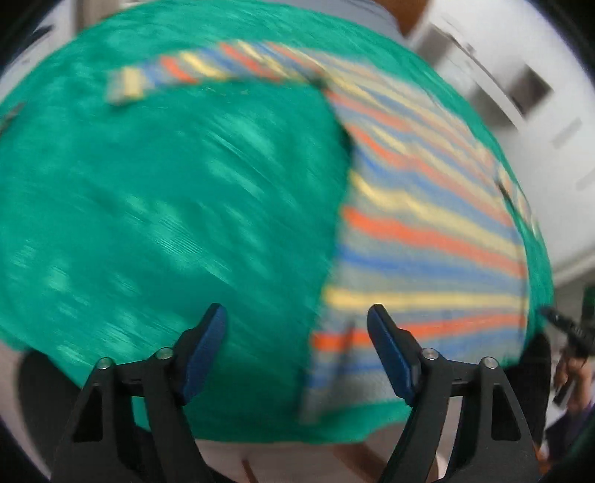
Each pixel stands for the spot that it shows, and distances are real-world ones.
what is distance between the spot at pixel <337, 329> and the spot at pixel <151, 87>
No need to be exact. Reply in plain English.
Somewhere around 26cm.
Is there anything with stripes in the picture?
Yes, there is.
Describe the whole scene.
A long-sleeved garment with blue, orange, yellow and grey stripes lies on a shiny green covering. Two dark gripper fingers with blue pads reach in from the bottom edge. At the right, part of a hand and another dark device can be seen, with a blurry pale background behind.
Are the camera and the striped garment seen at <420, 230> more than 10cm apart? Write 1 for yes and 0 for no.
1
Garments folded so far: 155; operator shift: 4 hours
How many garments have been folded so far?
155 garments have been folded so far.
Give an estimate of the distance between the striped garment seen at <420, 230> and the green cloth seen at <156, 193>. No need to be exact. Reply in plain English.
Around 19cm.
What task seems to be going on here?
Probably folding or arranging clothing
